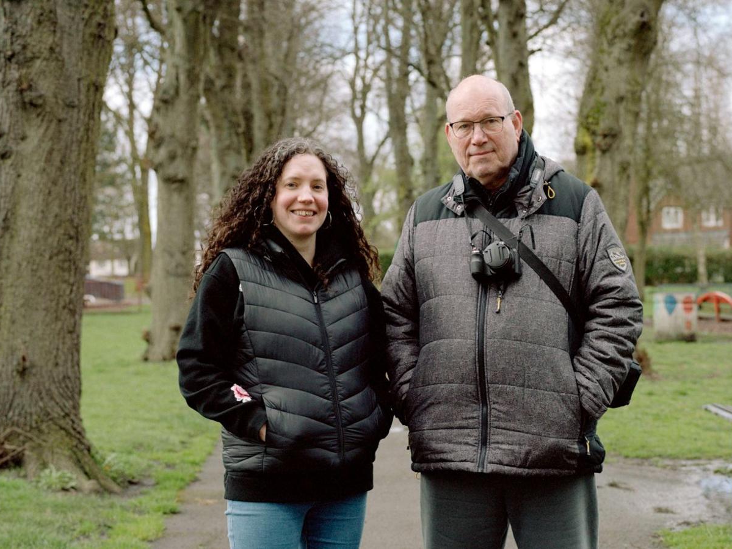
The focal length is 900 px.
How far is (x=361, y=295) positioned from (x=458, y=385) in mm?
472

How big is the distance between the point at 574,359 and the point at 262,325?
1.02 metres

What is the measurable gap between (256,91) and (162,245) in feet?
16.0

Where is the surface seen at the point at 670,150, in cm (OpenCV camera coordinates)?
(971, -395, 2818)

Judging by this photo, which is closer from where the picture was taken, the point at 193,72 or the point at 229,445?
the point at 229,445

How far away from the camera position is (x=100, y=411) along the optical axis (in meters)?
10.3

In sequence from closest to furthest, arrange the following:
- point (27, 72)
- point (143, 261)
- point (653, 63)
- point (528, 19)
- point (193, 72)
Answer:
point (27, 72), point (193, 72), point (528, 19), point (653, 63), point (143, 261)

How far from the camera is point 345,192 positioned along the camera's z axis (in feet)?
10.8

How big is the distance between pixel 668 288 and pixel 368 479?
20.9 m

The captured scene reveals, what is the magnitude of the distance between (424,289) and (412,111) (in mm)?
27938

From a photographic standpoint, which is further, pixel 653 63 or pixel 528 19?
pixel 653 63

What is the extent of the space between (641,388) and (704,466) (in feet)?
14.5

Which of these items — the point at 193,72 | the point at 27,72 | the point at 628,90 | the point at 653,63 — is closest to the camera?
the point at 27,72

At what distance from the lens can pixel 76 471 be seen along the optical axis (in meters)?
6.28

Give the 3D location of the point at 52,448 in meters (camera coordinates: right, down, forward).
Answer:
(-2.14, 1.19, 6.26)

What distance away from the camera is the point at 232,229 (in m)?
3.07

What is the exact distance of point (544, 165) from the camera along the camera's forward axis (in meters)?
3.09

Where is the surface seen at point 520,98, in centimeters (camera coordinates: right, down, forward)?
(205, -234, 1184)

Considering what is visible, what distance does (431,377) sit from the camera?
2987 millimetres

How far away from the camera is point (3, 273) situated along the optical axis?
6.30 meters

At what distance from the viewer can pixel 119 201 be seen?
1900 inches

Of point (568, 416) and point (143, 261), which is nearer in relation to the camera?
point (568, 416)

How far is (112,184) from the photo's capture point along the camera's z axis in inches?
1671
